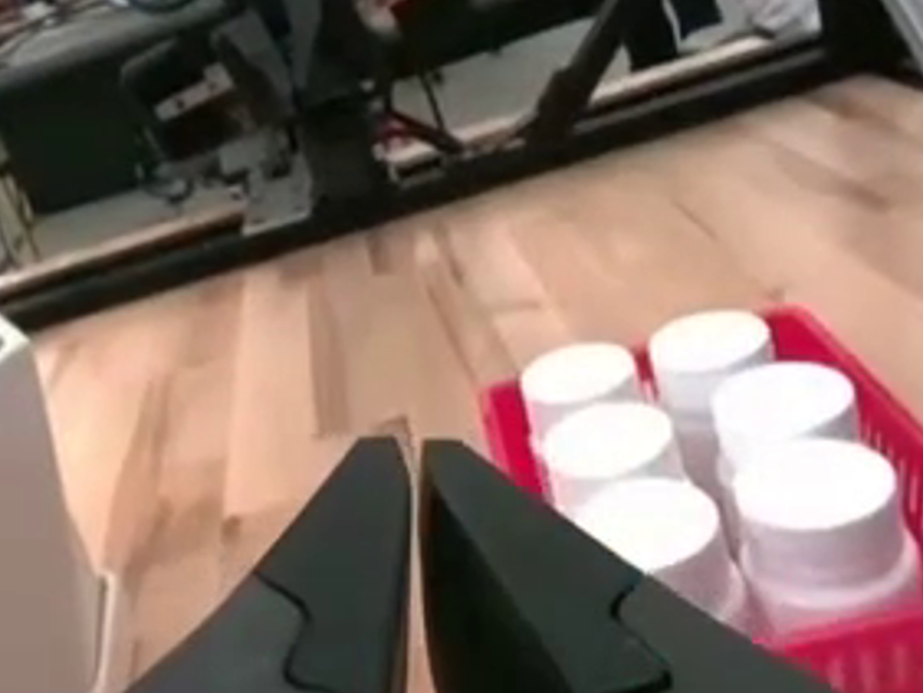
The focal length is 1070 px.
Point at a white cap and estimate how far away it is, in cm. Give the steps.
Position in the image: (711, 343)
Endpoints: (654, 374), (768, 346)
Size in pixels = √((768 - 654)² + (374 - 346)²) = 117 px
True size ≈ 3.6 cm
Depth = focal length × true size / size in pixels = 1070 × 3.6 / 117 = 32.9 cm
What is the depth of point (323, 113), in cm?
74.7
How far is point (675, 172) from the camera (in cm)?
69.3
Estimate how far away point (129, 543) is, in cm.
48.7
